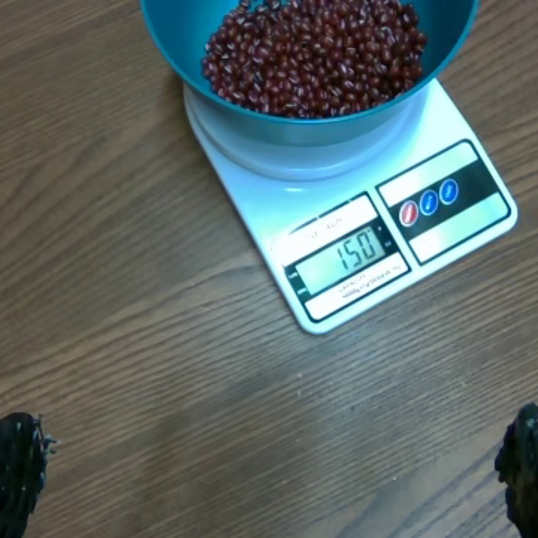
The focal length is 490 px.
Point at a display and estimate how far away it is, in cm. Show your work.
Location: (353, 253)
Endpoints: (304, 280), (377, 239)
Size in the image = √((377 − 304)² + (280 − 239)²) = 84 px
Real size ≈ 5.1 cm
Depth = focal length × real size / size in the image = 490 × 5.1 / 84 = 29.8 cm
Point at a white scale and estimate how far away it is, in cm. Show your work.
Location: (369, 208)
Endpoints: (242, 217), (452, 102)
Size in the image = √((452 − 242)² + (217 − 102)²) = 239 px
Real size ≈ 15.1 cm
Depth = focal length × real size / size in the image = 490 × 15.1 / 239 = 31.0 cm
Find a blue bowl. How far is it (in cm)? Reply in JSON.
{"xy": [183, 23], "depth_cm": 26.7}
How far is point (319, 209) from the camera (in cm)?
29.4
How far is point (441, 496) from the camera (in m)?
0.278
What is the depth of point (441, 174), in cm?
29.9
